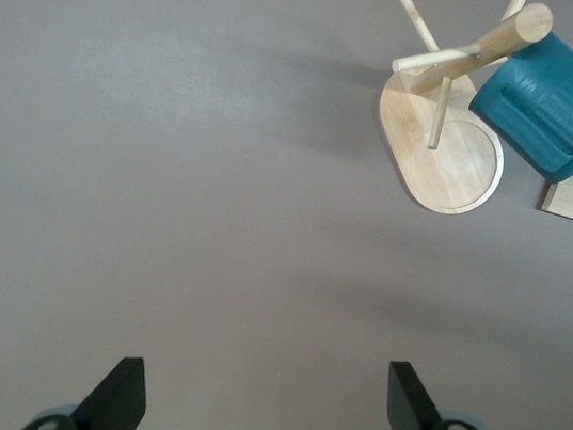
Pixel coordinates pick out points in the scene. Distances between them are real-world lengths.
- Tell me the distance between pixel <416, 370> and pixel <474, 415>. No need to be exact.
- around 12 centimeters
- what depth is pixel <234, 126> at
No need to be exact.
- around 58 centimeters
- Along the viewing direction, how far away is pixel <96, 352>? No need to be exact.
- around 65 centimeters
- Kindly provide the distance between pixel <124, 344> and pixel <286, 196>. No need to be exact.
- around 34 centimeters
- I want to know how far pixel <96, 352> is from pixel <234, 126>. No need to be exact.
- around 41 centimeters
